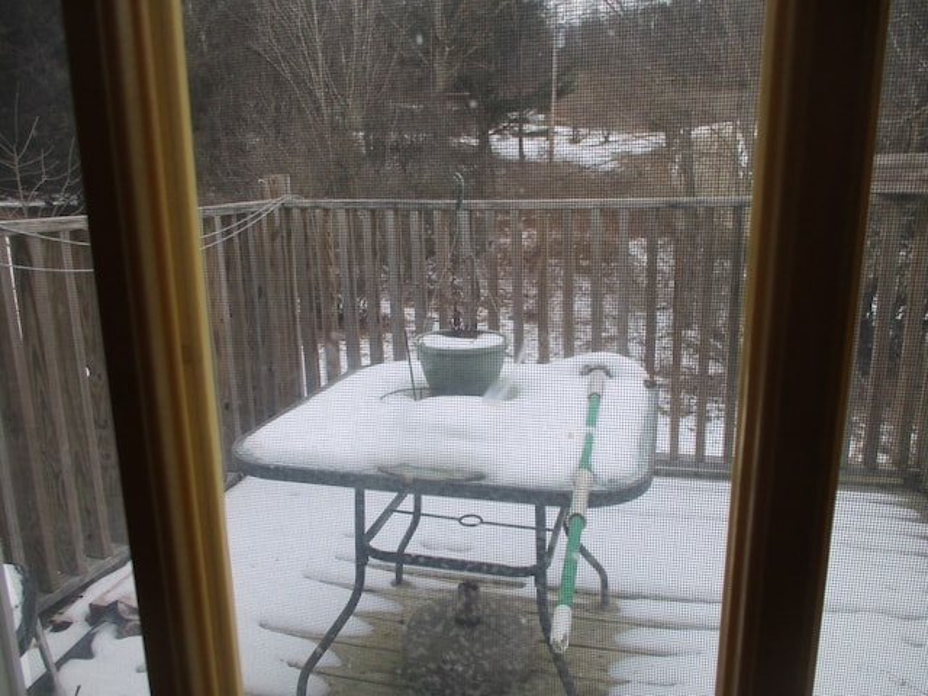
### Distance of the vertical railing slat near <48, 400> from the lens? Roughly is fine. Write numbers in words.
Eight feet

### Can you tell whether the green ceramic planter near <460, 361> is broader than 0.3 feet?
Yes

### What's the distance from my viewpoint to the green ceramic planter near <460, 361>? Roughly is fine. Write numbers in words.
Seven feet

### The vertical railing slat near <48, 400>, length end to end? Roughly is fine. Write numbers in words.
Three feet

